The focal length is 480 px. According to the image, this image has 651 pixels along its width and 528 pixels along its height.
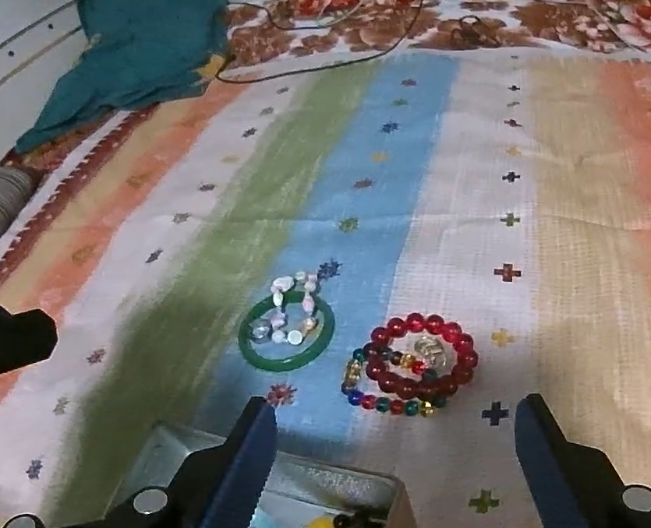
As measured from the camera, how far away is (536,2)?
716mm

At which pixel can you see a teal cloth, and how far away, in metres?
(147, 22), 0.893 metres

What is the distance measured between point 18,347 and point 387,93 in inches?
21.91

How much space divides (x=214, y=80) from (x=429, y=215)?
59.3cm

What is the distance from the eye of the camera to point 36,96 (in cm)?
98.6

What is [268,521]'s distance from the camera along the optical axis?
0.24 m

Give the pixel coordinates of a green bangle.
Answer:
(287, 357)

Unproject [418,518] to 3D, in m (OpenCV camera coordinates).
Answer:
(0.046, 0.137, 0.230)

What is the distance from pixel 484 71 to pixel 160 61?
2.003ft

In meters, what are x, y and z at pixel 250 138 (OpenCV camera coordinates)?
(-0.099, -0.161, 0.601)

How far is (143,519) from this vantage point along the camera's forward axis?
7.2 cm

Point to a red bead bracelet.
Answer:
(416, 366)

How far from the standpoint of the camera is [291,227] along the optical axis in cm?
44.4

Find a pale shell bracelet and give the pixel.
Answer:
[293, 314]

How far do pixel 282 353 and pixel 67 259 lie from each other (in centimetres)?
33.9

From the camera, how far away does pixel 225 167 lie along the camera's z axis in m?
0.56

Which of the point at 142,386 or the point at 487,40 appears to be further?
the point at 487,40

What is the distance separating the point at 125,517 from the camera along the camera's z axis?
0.07m

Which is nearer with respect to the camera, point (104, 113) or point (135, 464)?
point (135, 464)

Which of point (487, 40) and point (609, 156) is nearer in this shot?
point (609, 156)

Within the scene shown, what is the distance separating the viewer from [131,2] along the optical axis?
98.3cm
